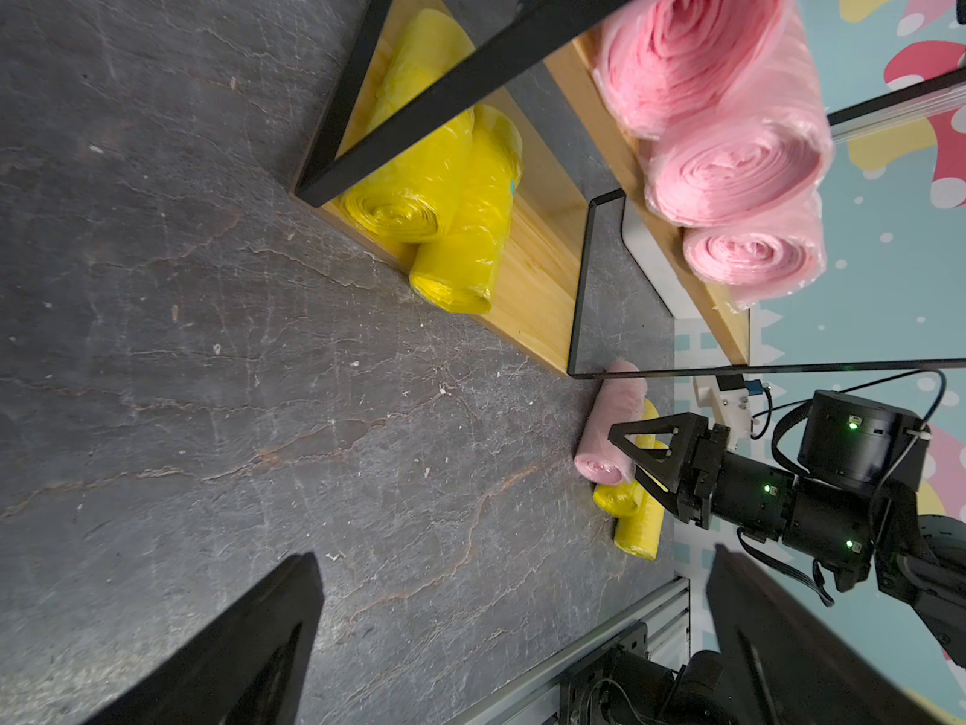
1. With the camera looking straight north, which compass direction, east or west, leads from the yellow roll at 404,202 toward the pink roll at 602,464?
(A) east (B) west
A
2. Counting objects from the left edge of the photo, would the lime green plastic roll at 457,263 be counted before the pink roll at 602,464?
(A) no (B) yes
B
